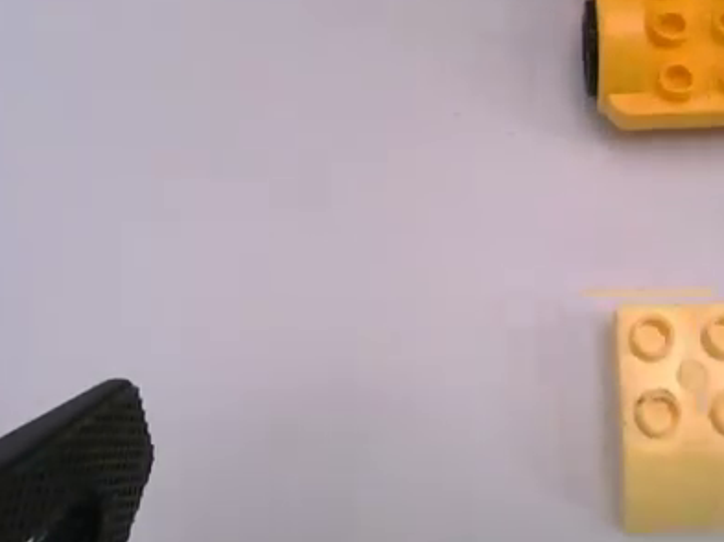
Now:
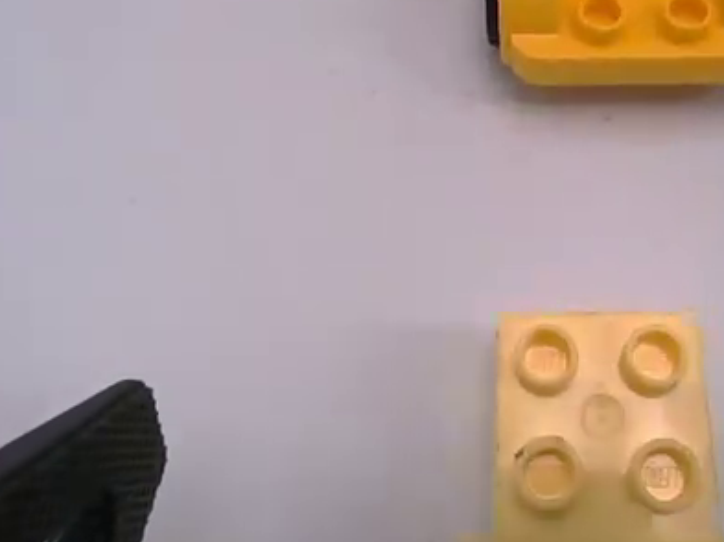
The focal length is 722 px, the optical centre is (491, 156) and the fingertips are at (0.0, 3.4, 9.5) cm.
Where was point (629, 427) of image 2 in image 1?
[711, 382]
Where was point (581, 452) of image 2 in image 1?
[680, 399]
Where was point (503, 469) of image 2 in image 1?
[627, 411]
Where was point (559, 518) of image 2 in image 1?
[667, 442]
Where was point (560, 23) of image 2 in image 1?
[647, 85]
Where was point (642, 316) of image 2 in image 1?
[716, 306]
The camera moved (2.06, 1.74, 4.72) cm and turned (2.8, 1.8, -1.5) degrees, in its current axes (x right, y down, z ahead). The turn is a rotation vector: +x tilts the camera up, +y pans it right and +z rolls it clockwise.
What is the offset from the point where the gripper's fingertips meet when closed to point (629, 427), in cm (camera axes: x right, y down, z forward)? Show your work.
Same point in image 1: (711, 382)
Lens distortion: small
With the camera's turn undone = (711, 382) rotated by (-2.8, -1.8, 1.5) degrees = (683, 425)
Shift in x = 683 - 629 = 54 px
Pixels from centre = 683 - 491 = 192 px
Depth = (focal length * move right - pixels from centre * move ahead) / shift = (722 * 2.06 - 192 * 4.72) / 54 = (1487.32 - 906.24) / 54 = 581.08 / 54 = 10.8 cm
Right of the camera = (x - centre x) * depth / focal length = (629 - 491) * 10.8 / 722 = 2.1 cm
Down from the camera = (y - centre y) * depth / focal length = (427 - 156) * 10.8 / 722 = 4.1 cm
From the fingertips = (right, down, depth) - fingertips = (2.1, 4.1, 10.8) - (0.0, 3.4, 9.5) = (2.1, 0.7, 1.3) cm
Between the fingers? maybe
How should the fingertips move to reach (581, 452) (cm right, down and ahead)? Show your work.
Same point in image 1: (680, 399)
Lens distortion: small
With the camera's turn undone = (680, 399) rotated by (-2.8, -1.8, 1.5) degrees = (652, 442)
Shift in x = 652 - 581 = 71 px
Pixels from centre = 652 - 491 = 161 px
Depth = (focal length * move right - pixels from centre * move ahead) / shift = (722 * 2.06 - 161 * 4.72) / 71 = (1487.32 - 759.92) / 71 = 727.4 / 71 = 10.2 cm
Right of the camera = (x - centre x) * depth / focal length = (581 - 491) * 10.2 / 722 = 1.3 cm
Down from the camera = (y - centre y) * depth / focal length = (452 - 156) * 10.2 / 722 = 4.2 cm
From the fingertips = (right, down, depth) - fingertips = (1.3, 4.2, 10.2) - (0.0, 3.4, 9.5) = (1.3, 0.8, 0.7) cm
Between the fingers? maybe
